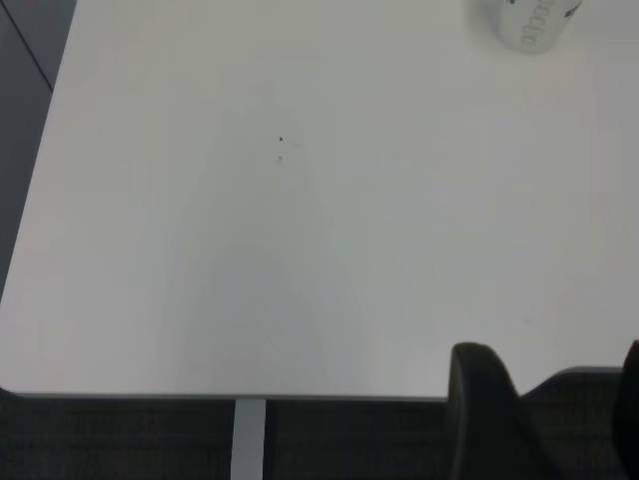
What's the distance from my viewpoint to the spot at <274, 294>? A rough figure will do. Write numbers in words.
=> four hundred ninety-five millimetres
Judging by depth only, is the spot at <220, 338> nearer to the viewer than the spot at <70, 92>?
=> yes
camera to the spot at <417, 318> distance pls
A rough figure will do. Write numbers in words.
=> four hundred eighty-eight millimetres
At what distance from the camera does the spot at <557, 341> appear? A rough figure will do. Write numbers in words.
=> four hundred eighty millimetres
